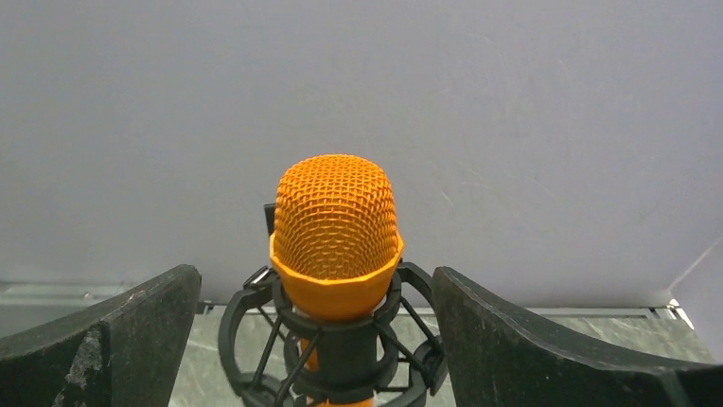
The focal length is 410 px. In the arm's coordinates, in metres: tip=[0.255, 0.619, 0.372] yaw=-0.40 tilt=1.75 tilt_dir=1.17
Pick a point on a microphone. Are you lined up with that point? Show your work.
Microphone: at (334, 279)
Where the gripper would land if it went straight down: (313, 274)
Offset right in the picture ≈ 0.007 m
Offset up in the picture ≈ -0.010 m
Picture right, in the arm's axes = (cos(yaw), sin(yaw)) = (cos(-0.40), sin(-0.40)) = (0.921, -0.389)
Picture up, in the arm's axes = (-sin(yaw), cos(yaw)) = (0.389, 0.921)
Move = offset right × picture right + offset up × picture up = 0.007 × (0.921, -0.389) + (-0.010) × (0.389, 0.921) = (0.003, -0.012) m
Target = tip + move = (0.255, 0.619) + (0.003, -0.012) = (0.258, 0.607) m
Length of the move = √(0.003² + (-0.012)²) = 0.012 m
Lined up (within 0.02 m)? 0.012 < 0.02, so yes
